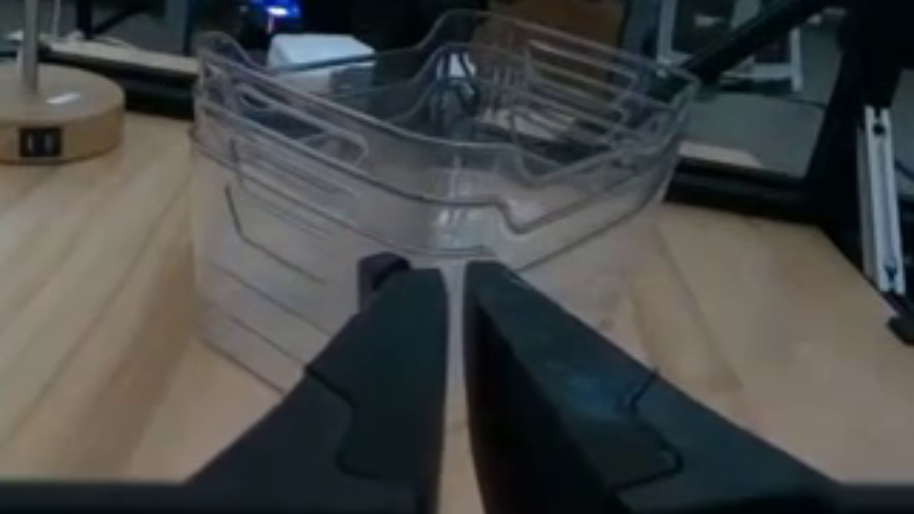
Horizontally, the basket at (387,184) is offset from the gripper to the left.
Along the gripper's pointing direction, the basket at (387,184) lies ahead of the fingertips by 23.8 cm.
